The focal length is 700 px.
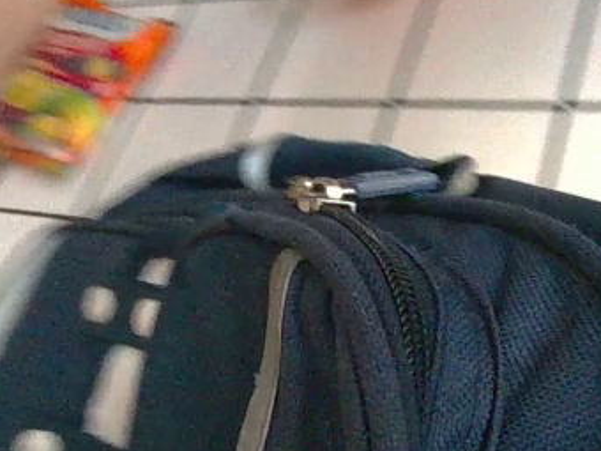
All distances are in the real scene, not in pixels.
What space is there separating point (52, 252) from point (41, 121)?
0.639 ft

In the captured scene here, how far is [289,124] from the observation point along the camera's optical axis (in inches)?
17.45

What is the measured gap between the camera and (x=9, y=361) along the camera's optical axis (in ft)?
1.02

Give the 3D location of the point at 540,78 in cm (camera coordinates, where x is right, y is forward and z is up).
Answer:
(13.2, 38.2, 8.1)

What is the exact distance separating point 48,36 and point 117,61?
7.5 cm

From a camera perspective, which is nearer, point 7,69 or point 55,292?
point 55,292

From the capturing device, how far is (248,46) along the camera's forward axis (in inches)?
19.73

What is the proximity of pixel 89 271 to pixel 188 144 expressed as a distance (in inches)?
6.81

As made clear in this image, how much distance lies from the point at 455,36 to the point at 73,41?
27.9cm

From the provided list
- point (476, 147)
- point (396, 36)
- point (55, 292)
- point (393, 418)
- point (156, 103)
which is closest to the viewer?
point (393, 418)

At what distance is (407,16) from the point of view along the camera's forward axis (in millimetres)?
452

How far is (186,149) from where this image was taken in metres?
0.47

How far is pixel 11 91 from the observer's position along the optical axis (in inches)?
20.86

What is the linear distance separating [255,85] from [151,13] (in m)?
0.15

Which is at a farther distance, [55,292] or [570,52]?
[570,52]

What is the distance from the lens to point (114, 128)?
515mm

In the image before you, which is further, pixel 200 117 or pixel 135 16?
pixel 135 16

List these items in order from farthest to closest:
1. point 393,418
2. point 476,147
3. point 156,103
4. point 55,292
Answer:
1. point 156,103
2. point 476,147
3. point 55,292
4. point 393,418

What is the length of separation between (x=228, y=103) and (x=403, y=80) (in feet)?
0.41

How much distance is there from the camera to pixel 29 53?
1.808ft

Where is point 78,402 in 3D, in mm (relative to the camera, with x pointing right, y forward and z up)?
(-89, 286, -72)

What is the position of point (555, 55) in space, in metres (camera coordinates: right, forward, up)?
(0.143, 0.385, 0.094)

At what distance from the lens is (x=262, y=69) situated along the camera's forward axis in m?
0.48
